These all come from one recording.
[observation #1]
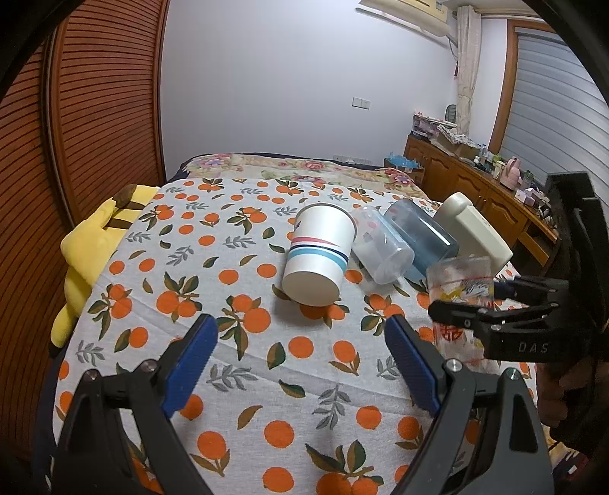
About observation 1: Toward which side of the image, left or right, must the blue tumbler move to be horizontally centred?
Left.
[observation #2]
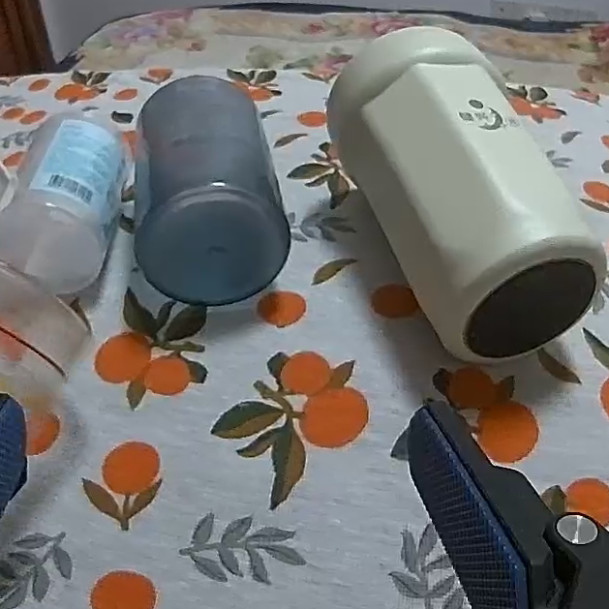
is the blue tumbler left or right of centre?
Left.
